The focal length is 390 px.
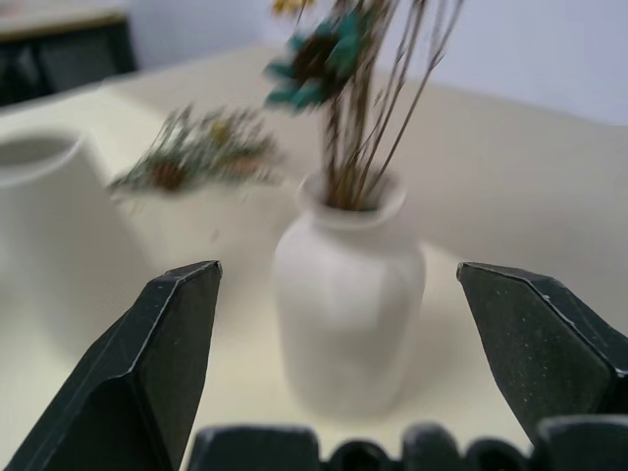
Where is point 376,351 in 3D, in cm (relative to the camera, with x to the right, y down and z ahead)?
(3.3, 5.6, 18.6)

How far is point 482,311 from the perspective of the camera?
0.092 metres

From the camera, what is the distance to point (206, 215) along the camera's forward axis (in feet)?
1.277

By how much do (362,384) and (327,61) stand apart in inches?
6.13

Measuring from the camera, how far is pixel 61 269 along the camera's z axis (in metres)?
0.207

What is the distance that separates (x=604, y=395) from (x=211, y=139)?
0.459 meters

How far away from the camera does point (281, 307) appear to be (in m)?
0.202

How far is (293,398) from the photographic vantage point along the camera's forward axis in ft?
0.769

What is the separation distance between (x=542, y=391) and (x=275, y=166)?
41.4 centimetres

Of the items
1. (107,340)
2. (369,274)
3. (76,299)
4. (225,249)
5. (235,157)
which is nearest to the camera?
(107,340)

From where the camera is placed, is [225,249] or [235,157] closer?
[225,249]

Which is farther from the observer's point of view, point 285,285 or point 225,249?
point 225,249

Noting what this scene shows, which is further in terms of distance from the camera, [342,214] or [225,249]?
[225,249]

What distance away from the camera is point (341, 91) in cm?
14.4

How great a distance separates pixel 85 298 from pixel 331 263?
14.8 centimetres

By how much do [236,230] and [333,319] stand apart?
21.8 centimetres

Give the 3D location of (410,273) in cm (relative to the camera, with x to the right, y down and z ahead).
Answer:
(4.8, 1.8, 18.3)

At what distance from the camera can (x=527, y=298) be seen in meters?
0.075

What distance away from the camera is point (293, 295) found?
0.185m

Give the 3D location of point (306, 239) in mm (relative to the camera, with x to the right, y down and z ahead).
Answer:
(-1, 2, 180)

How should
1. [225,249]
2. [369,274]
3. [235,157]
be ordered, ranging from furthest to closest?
[235,157] → [225,249] → [369,274]

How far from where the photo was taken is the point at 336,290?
17.0 centimetres
